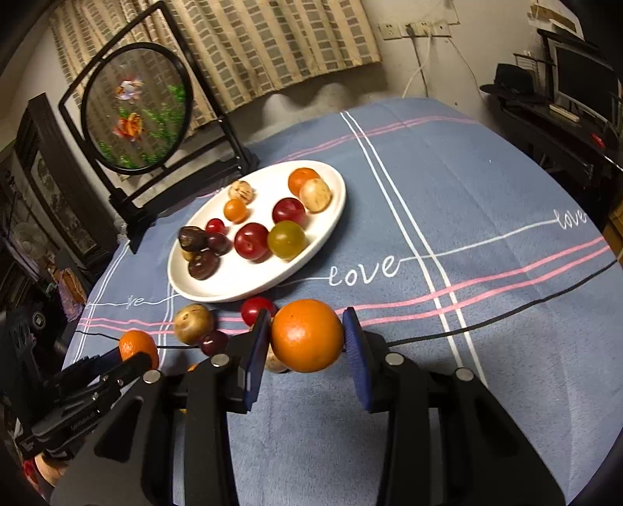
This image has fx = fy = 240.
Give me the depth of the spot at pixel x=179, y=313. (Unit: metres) 0.220 m
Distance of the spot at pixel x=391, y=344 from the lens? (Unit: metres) 0.156 m
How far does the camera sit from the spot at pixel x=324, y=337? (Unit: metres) 0.106 m
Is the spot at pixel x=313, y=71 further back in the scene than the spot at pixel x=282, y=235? Yes
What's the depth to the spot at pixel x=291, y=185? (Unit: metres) 0.306 m
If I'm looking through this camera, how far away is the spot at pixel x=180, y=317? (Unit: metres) 0.216 m
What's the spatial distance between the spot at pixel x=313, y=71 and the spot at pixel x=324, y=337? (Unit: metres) 1.001 m
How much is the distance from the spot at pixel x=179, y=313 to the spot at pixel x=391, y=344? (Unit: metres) 0.205 m
